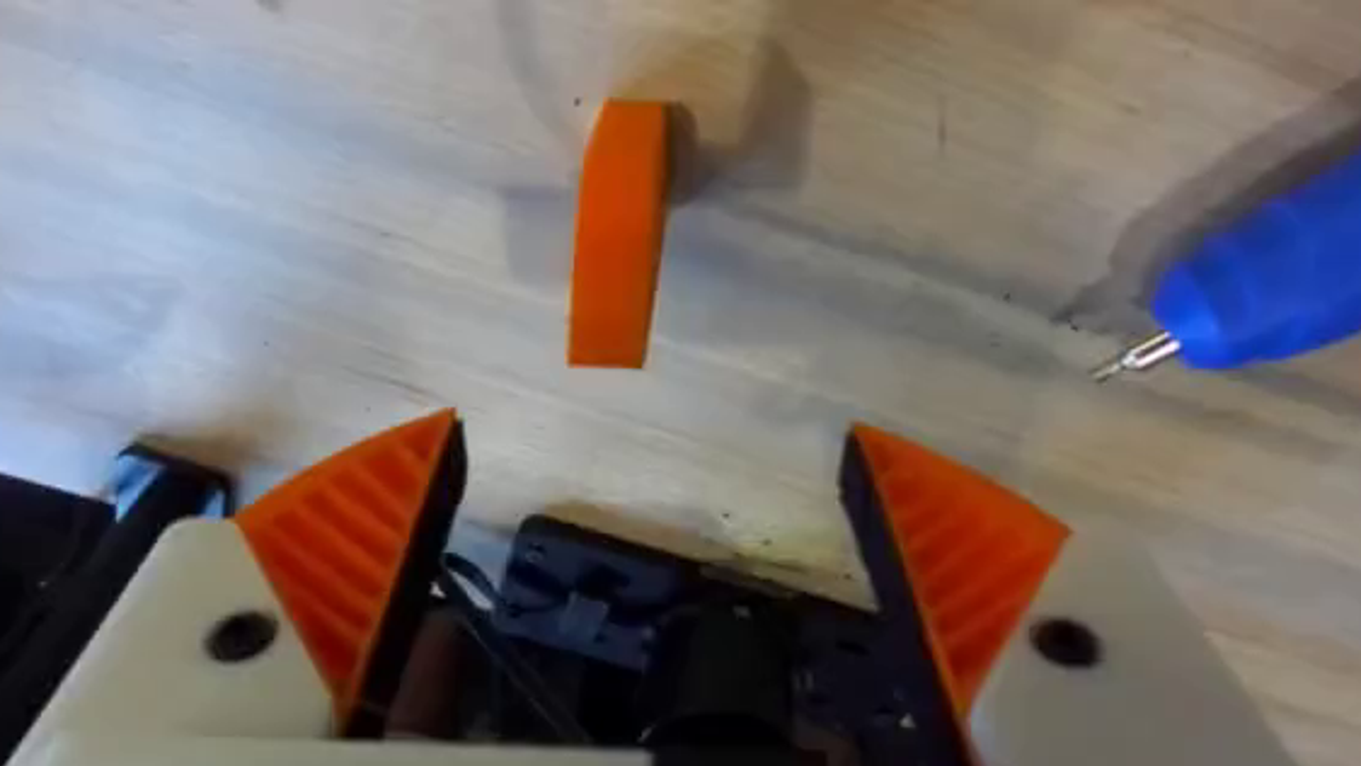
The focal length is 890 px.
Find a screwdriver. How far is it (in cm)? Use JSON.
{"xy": [1282, 287], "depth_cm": 24.1}
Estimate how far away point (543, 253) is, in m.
0.30
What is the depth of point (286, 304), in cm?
32.3
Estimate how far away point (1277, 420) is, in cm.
31.3
